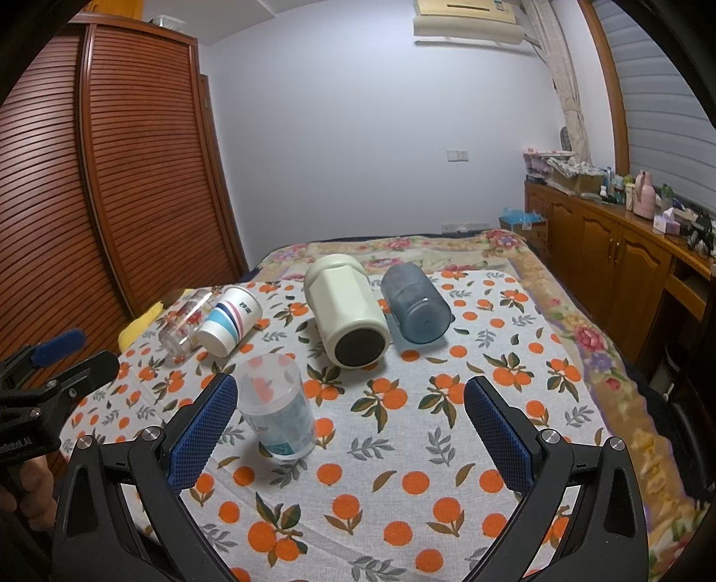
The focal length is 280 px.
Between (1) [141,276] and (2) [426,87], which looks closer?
(1) [141,276]

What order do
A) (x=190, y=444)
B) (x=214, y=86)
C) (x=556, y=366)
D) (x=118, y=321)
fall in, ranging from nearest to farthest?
1. (x=190, y=444)
2. (x=556, y=366)
3. (x=118, y=321)
4. (x=214, y=86)

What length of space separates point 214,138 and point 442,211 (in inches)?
79.11

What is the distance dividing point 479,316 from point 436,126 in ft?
6.520

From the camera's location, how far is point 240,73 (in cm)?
162.4

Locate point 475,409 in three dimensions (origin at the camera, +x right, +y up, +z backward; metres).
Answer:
(0.049, -0.045, -0.094)

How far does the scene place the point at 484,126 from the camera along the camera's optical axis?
167.1 centimetres

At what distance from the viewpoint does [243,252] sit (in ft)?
7.849

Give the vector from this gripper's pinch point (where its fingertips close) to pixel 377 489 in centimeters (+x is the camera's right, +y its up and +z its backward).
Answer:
(1.9, -11.1, -4.4)

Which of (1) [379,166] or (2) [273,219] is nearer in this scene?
(1) [379,166]

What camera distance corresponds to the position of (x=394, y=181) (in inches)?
79.41

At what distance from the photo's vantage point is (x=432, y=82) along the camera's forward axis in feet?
5.122

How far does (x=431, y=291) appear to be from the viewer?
1.004ft

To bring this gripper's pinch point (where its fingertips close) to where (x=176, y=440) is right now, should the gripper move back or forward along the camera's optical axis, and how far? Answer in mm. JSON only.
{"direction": "back", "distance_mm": 69}

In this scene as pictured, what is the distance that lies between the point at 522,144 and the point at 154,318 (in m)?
2.561

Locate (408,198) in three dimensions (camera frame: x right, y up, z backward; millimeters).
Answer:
(456, 784, -2069)

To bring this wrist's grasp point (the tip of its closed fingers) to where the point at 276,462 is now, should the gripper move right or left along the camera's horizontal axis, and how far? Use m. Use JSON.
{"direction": "left", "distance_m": 0.066}

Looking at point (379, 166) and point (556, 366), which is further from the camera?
point (379, 166)

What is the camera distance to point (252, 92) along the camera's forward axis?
172.2 centimetres

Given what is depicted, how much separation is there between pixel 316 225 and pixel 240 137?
105.8 centimetres

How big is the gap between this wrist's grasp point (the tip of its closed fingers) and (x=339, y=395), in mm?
153

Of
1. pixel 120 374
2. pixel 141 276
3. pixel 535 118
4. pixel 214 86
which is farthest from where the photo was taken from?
pixel 214 86

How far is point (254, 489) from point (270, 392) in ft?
0.316

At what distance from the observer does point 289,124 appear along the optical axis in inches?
73.24

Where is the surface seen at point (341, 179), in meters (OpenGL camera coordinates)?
(-0.076, 0.936, -2.054)

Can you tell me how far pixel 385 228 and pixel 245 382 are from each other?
2.154 metres

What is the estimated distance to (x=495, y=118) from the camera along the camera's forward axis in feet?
5.298
